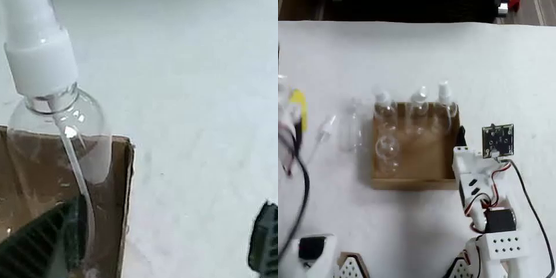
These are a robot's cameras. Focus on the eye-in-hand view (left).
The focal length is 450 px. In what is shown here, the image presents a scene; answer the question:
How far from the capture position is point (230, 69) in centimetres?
34.3

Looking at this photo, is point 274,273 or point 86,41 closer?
point 274,273

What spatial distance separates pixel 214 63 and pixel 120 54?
2.83 inches

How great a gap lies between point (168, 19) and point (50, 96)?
9.88 inches

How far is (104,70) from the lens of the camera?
340mm

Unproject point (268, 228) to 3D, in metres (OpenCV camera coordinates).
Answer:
(0.033, 0.023, 0.117)

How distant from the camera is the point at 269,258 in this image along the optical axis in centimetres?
10.6

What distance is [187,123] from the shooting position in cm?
30.4

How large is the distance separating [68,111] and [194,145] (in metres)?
0.14

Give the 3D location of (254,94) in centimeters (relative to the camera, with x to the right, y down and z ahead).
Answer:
(8.0, -3.1, 32.5)

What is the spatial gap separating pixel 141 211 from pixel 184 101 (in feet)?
0.32

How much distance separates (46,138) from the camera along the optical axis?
0.17 m

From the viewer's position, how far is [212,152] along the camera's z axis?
0.944ft

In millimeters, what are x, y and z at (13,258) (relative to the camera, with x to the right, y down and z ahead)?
(-31, 29, 108)

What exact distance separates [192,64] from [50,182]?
19.1 centimetres

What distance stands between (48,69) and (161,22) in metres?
0.25

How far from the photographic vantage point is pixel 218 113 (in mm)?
311

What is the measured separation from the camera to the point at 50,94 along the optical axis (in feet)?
0.51

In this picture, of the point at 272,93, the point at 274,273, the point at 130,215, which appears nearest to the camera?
the point at 274,273

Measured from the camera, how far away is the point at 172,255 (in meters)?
0.24

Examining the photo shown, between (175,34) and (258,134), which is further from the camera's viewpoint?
(175,34)

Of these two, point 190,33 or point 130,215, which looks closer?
point 130,215

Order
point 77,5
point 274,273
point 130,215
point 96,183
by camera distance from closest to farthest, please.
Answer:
point 274,273
point 96,183
point 130,215
point 77,5
